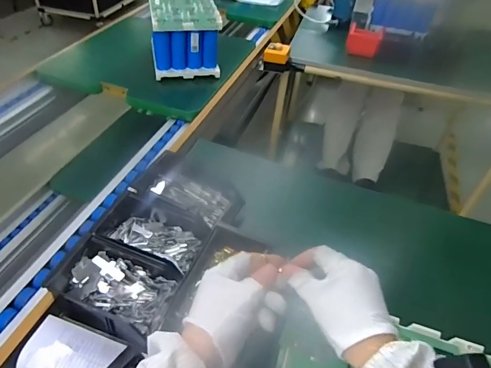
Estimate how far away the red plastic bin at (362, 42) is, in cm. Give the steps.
Edges: (346, 37), (380, 45)
Real span ≈ 12.2 cm
Apparent span = sqrt((380 - 346)^2 + (45 - 37)^2) = 35 px
Focal length ≈ 380 px
Distance = focal length * real span / apparent span = 380 * 12.2 / 35 = 132.5 cm
